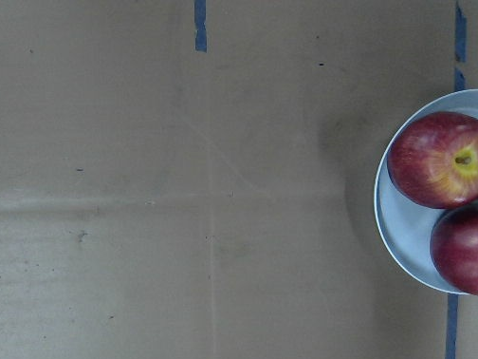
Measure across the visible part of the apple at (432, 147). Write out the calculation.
Physical span ≈ 7.5 cm
Endpoints: (432, 113), (432, 207)
Apparent span = 207 - 113 = 94 px
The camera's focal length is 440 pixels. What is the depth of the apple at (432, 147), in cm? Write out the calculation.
Depth = focal length · physical span / apparent span = 440 · 7.5 / 94 = 35.1 cm
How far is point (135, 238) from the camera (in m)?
0.413
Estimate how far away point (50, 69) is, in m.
0.393
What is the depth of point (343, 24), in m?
0.393
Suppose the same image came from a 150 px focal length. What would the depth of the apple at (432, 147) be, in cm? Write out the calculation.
Depth = focal length · physical span / apparent span = 150 · 7.5 / 94 = 12.0 cm
